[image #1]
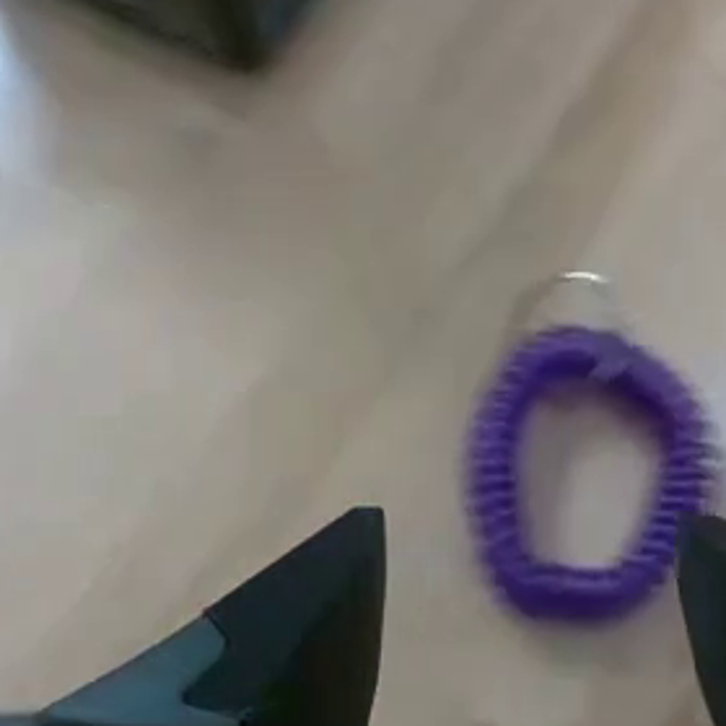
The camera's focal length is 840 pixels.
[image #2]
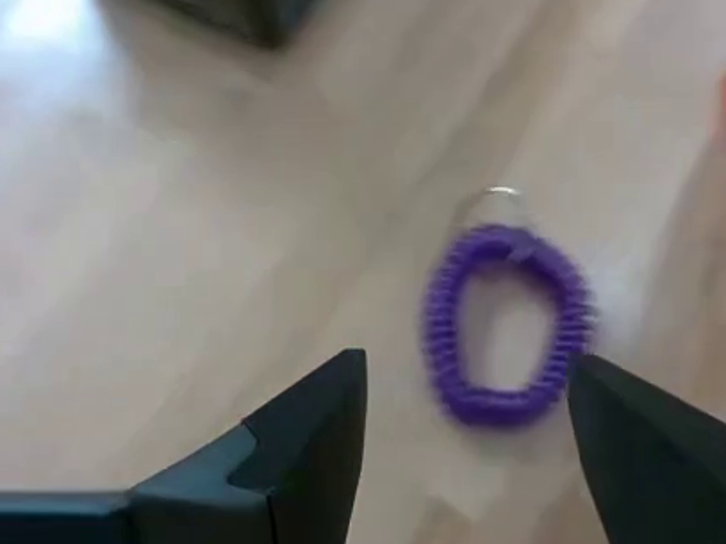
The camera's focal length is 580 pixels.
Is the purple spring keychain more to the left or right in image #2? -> right
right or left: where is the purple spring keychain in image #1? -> right
